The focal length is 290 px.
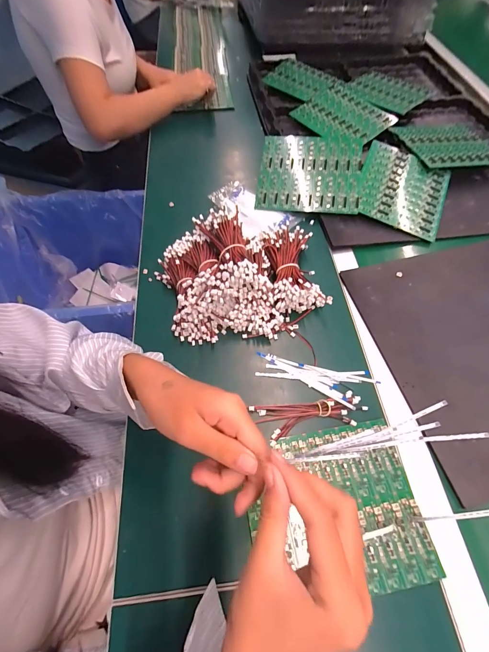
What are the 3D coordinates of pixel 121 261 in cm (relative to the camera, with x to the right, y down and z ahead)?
(-42.8, -22.5, 100.4)

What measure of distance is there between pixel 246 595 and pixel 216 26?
1540 mm

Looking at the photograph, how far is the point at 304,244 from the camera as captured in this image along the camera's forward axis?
50.2 centimetres

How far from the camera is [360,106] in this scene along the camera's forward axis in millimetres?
704

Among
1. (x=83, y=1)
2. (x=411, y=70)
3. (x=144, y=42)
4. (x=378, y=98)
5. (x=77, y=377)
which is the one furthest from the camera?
(x=144, y=42)

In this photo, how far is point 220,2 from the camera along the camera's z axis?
40.98 inches

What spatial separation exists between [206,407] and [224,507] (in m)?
0.200

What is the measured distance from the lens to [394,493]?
346 mm

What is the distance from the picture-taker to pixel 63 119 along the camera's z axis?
757 mm

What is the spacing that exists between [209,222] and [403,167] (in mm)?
432

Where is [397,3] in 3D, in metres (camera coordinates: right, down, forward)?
(0.437, -0.924, 0.832)

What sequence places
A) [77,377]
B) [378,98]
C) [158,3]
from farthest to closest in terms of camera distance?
[158,3] → [378,98] → [77,377]

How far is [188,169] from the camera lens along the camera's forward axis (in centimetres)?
74.7

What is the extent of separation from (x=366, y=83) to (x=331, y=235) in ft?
1.790

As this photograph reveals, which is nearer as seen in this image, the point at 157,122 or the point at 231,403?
the point at 231,403

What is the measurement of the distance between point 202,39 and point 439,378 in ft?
4.557

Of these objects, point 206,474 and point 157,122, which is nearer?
point 206,474

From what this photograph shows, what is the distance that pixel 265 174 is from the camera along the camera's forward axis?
23.10 inches

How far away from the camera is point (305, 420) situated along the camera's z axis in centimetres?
39.3

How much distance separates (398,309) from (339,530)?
0.391 metres

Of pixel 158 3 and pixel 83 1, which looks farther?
pixel 158 3

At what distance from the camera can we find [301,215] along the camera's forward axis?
0.565 m

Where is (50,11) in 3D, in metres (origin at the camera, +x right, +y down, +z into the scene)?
(-0.406, -0.659, 0.607)
